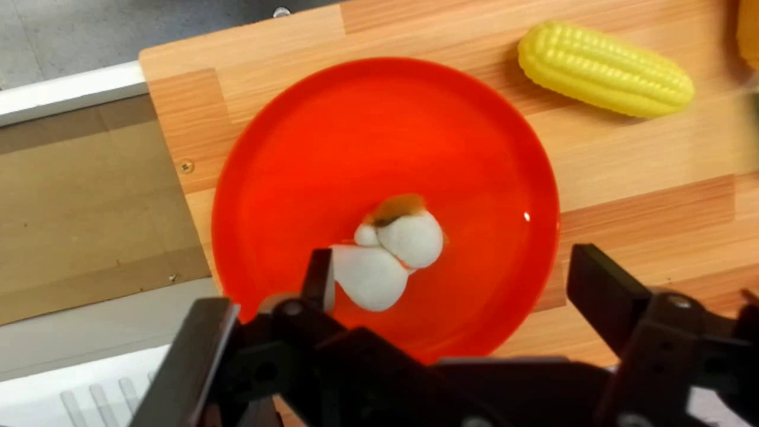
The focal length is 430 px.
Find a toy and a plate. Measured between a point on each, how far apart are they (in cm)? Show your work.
Toy: at (374, 276), depth: about 23.8 cm
Plate: at (385, 137), depth: about 25.2 cm
Difference across the image: about 7.9 cm
Depth difference = 25.2 - 23.8 = 1.4 cm
Total distance = sqrt(difference across the image^2 + depth difference^2) = sqrt(7.9^2 + 1.4^2) = 8.0 cm
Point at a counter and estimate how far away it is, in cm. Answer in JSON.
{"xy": [646, 160], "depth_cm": 26.4}
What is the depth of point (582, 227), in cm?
27.2
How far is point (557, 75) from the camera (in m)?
0.227
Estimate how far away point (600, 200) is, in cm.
26.9
